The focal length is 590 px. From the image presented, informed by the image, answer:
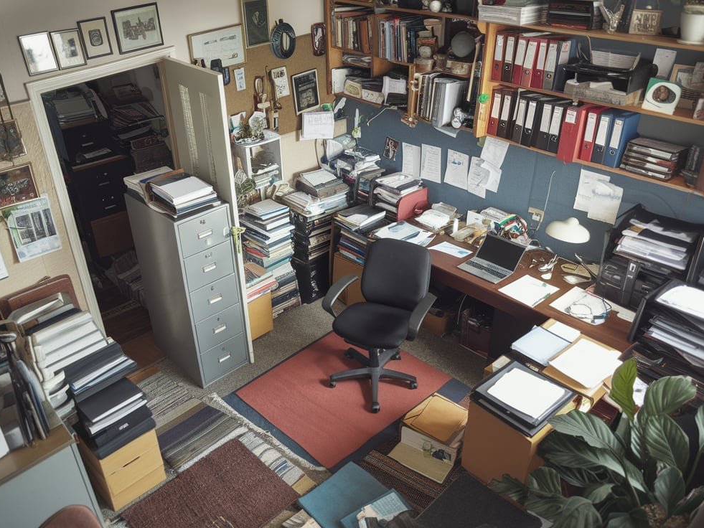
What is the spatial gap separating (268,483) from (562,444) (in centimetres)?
161

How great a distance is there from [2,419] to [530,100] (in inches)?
126

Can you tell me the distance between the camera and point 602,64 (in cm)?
334

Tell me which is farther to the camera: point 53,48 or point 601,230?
point 601,230

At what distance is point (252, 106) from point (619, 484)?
10.6 feet

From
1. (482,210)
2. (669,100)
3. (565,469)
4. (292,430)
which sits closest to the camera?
(565,469)

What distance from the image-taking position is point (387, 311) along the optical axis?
3.79 m

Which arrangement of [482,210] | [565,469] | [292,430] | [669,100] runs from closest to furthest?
[565,469]
[669,100]
[292,430]
[482,210]

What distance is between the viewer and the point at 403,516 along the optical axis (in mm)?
2684

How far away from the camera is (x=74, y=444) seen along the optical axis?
8.53ft

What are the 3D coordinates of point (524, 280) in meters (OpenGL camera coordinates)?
(1.08, -0.10, -3.74)

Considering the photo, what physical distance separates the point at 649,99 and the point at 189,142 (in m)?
2.58

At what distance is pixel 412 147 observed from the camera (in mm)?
4520

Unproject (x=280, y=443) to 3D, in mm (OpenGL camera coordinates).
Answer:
(-425, -1061, -3495)

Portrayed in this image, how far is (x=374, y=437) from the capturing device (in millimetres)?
3533

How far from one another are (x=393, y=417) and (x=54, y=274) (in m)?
2.22

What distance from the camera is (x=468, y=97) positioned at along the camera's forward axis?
12.5ft

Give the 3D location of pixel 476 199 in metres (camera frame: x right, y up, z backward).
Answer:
(0.90, 0.46, -4.28)

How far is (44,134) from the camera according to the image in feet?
10.4

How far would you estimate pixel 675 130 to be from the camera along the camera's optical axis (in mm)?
3196

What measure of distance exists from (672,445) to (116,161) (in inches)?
173

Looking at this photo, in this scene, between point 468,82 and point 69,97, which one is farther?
point 69,97

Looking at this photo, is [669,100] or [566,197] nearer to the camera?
[669,100]
